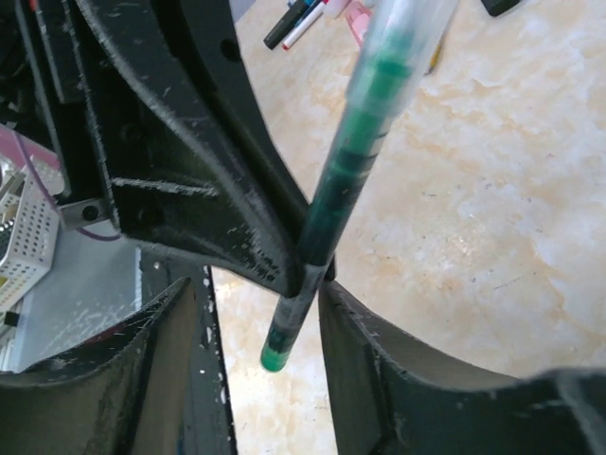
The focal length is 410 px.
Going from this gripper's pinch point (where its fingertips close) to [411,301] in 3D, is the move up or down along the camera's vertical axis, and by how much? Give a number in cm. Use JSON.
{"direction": "down", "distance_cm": 3.0}

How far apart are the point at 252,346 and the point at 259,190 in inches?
10.88

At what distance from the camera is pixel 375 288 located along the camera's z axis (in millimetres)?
310

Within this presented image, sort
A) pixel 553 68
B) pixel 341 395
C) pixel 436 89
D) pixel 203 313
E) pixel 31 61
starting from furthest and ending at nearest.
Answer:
1. pixel 203 313
2. pixel 436 89
3. pixel 553 68
4. pixel 31 61
5. pixel 341 395

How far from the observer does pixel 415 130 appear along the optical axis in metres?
0.348

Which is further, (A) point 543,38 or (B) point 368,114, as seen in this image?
(A) point 543,38

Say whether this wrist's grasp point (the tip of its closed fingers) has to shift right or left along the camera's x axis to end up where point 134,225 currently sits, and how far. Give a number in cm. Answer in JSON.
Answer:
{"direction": "left", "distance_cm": 4.5}

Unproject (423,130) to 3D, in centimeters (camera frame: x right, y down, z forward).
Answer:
(9.7, -7.9, 34.3)

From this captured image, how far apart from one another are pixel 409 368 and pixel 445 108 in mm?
307

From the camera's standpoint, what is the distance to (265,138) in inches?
4.76

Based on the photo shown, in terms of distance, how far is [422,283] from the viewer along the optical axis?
0.289m

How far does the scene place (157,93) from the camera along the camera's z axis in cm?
11.1

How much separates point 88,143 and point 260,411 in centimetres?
25.8

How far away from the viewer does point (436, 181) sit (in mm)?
315

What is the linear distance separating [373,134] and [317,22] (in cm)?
49.6

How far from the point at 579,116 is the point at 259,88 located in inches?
14.51

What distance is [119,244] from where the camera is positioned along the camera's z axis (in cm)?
59.8

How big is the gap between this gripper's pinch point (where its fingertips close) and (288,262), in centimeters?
4.6

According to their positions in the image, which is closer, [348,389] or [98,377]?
[98,377]

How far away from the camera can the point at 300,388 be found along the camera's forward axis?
31.3 cm

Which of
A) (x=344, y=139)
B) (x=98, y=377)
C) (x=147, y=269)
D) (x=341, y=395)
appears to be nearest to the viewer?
(x=98, y=377)

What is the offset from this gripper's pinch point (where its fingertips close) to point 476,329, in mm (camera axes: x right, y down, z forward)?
(121, 40, 108)

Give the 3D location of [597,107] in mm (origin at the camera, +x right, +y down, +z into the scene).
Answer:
(181, -74, 267)

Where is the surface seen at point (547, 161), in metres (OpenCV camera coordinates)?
(0.154, -0.042, 0.272)

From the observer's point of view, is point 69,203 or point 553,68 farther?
point 553,68

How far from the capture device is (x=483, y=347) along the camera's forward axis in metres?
0.249

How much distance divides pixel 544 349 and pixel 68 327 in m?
0.613
